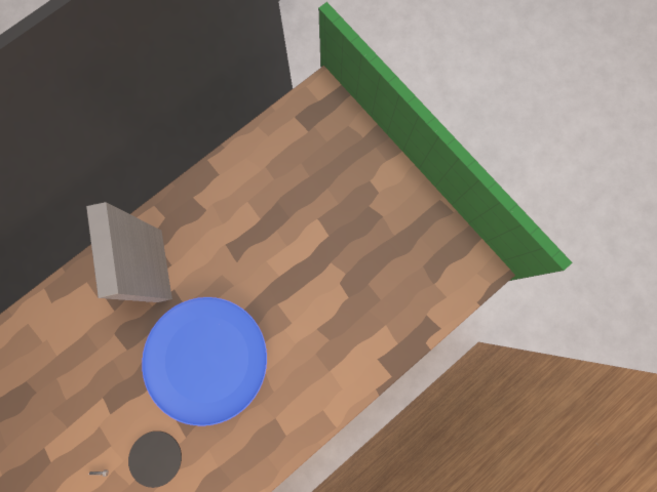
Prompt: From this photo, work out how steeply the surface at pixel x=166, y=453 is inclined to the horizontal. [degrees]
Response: 0

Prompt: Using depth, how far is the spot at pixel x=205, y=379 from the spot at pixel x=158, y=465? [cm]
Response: 17.4

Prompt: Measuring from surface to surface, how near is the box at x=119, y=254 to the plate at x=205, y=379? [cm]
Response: 1.9

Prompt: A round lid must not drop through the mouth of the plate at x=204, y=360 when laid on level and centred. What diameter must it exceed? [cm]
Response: 23.3

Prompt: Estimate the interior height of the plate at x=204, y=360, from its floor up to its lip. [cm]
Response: 1.5

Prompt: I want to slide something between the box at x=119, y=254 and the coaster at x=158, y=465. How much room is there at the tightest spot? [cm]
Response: 24.1

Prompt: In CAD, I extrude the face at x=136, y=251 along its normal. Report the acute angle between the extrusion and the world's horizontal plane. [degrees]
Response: 0

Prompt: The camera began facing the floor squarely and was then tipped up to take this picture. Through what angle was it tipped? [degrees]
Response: 9

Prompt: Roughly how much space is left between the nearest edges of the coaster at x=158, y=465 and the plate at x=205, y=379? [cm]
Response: 3.7

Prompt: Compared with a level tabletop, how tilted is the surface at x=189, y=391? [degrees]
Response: 0

